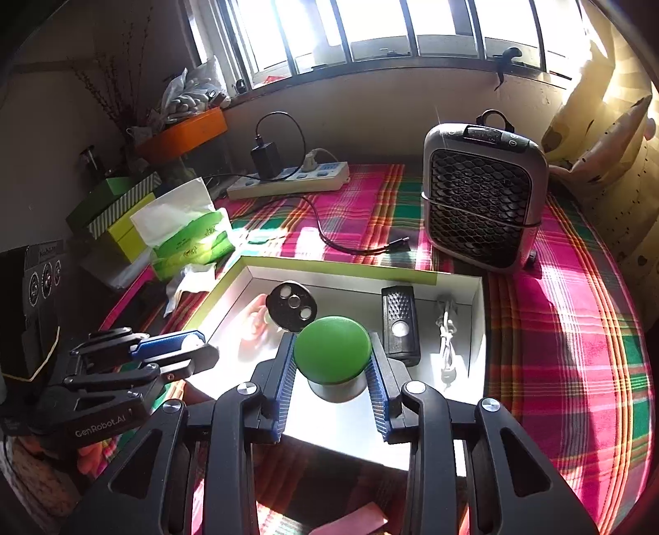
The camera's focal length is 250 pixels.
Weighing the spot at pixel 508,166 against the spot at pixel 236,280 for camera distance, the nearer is the spot at pixel 508,166.
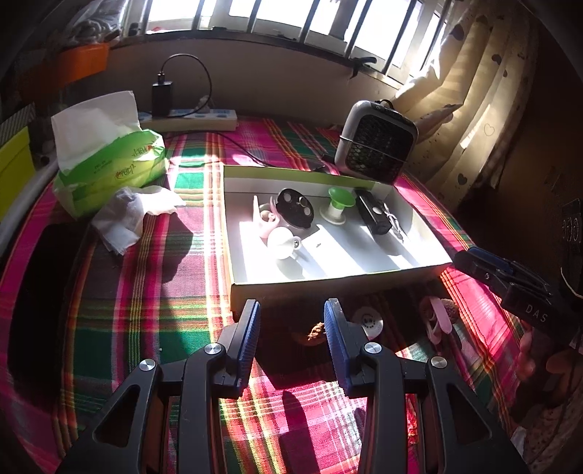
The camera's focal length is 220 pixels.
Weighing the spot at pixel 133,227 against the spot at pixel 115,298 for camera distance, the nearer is the spot at pixel 115,298.
